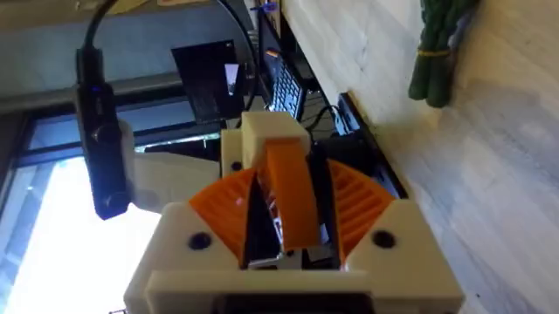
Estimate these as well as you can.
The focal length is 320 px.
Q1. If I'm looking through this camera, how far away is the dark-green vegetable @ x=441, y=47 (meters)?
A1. 0.23 m

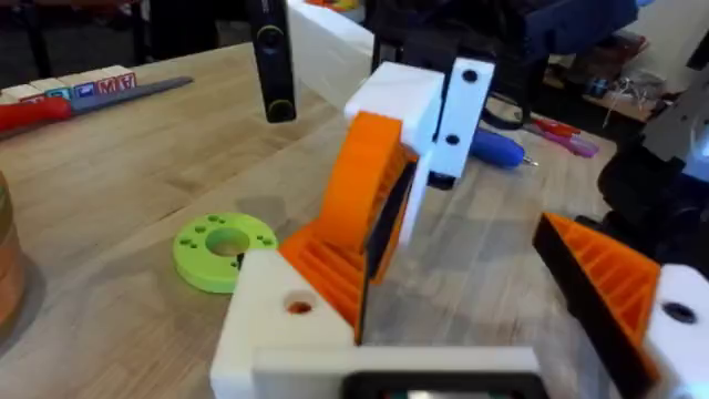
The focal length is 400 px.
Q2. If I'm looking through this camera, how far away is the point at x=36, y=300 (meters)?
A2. 0.30 m

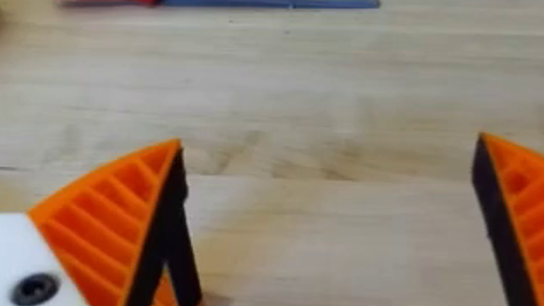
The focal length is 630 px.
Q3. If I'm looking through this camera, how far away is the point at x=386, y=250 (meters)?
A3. 0.36 m

